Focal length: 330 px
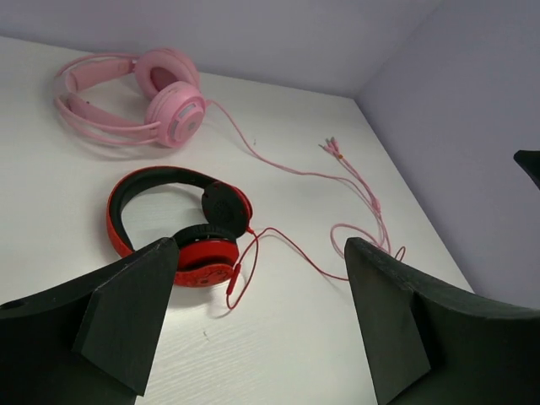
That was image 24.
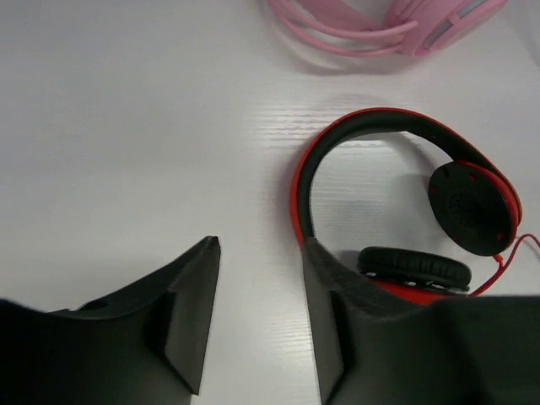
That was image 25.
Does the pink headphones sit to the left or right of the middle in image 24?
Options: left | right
left

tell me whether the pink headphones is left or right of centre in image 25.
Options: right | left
right

